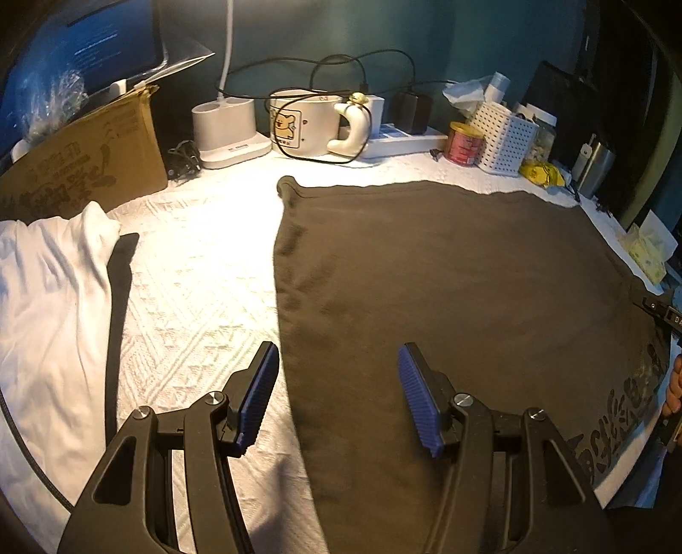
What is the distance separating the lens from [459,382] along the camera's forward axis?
142 millimetres

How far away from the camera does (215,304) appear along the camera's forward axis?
16.6 centimetres

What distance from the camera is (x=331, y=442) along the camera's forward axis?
0.383 feet

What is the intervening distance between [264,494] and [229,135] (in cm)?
38.0

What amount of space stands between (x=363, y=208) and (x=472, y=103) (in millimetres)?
304

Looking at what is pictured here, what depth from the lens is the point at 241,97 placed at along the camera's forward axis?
0.919ft

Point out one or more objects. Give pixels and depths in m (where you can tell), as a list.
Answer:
- red tin [465, 142]: 0.327 m
- dark brown garment [447, 277]: 0.196 m
- large mug [307, 127]: 0.283 m
- white garment [46, 298]
- white basket [503, 136]: 0.300 m
- cardboard box [85, 157]

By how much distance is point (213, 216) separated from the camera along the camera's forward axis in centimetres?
22.1

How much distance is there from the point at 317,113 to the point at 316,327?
259 mm

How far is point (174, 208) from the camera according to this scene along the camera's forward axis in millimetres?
224

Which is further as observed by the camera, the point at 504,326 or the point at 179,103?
the point at 179,103

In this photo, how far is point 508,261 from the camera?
21.8cm

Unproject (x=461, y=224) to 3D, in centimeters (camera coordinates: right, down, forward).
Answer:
(12.6, -5.8, 24.2)

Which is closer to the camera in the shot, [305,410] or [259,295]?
[305,410]

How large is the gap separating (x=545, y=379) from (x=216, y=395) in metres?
0.21

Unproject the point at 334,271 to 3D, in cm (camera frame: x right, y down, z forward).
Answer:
(-0.3, -0.7, 18.5)

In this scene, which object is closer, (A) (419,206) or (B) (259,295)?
(B) (259,295)

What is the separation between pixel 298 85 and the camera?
0.31 metres
